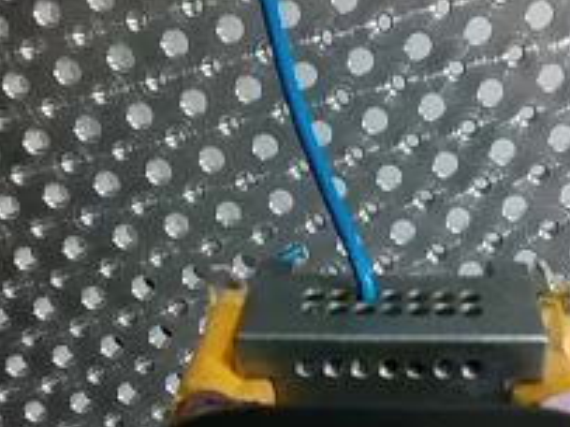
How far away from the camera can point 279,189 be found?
30.8 centimetres

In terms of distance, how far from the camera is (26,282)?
1.097ft

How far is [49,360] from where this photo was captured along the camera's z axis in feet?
1.116

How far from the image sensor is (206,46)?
301 millimetres

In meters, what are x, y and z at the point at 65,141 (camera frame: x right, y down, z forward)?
(-0.077, -0.025, 0.318)

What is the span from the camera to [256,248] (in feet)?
1.032

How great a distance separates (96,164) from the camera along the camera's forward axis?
31.7cm

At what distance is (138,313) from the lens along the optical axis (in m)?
0.328

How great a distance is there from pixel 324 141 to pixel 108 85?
7.7 centimetres

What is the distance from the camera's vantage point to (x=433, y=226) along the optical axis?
31.1cm

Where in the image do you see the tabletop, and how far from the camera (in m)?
(7, 133), 0.322 m

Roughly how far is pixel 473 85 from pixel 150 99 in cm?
11.3

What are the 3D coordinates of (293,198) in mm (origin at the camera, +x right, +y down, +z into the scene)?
(3, -6, 308)

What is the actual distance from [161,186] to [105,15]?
0.060m

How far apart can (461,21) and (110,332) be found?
0.174 m
